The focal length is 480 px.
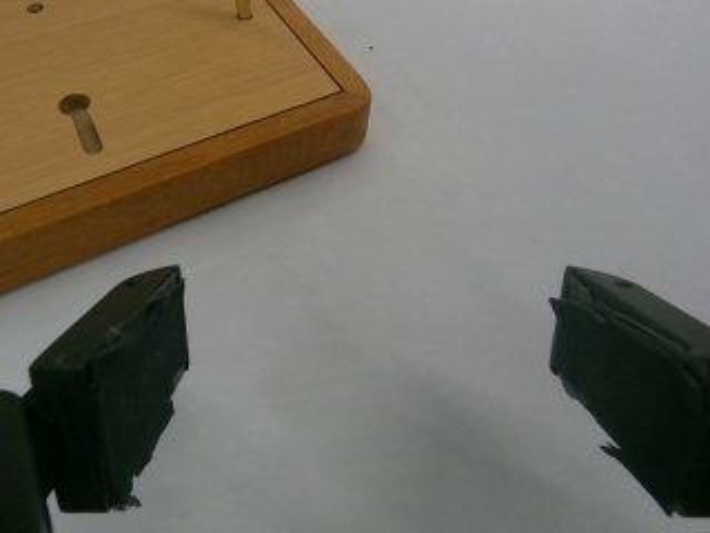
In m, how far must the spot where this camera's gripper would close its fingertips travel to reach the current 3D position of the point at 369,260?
0.039

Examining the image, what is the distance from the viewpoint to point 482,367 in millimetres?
136

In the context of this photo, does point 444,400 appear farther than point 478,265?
No

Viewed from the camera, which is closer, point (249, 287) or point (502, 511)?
point (502, 511)

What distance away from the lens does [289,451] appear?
0.396 feet

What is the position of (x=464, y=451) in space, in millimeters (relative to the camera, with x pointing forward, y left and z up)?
(124, -28, -47)

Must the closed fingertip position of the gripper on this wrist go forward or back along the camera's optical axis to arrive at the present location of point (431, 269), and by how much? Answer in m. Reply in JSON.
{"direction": "forward", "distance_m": 0.038}

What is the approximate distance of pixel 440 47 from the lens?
8.17 inches

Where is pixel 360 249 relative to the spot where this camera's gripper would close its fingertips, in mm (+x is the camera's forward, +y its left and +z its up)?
(40, 1, 12)

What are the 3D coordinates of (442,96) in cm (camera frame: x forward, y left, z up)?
(19.1, -3.4, 6.7)

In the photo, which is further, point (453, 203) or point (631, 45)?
point (631, 45)

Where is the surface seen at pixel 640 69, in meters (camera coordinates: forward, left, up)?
(0.209, -0.120, 0.083)

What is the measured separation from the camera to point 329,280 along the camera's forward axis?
5.75 inches

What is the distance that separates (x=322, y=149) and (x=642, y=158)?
0.385 feet

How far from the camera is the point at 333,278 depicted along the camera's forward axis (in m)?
0.147

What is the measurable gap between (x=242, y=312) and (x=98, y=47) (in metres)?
0.106

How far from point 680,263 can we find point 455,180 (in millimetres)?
75

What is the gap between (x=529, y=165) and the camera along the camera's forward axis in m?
0.175

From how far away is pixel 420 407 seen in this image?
12.9cm

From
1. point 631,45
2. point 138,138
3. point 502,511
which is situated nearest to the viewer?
point 502,511

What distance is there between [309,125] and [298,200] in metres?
0.025

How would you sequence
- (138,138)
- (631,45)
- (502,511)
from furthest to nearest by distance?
(631,45)
(138,138)
(502,511)

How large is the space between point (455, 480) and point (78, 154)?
137mm

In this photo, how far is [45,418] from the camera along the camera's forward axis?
6.1cm

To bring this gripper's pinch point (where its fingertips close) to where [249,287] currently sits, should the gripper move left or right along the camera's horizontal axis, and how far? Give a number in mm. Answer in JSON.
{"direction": "left", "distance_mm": 34}

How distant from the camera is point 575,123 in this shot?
0.188 meters

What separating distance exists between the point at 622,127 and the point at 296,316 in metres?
0.146
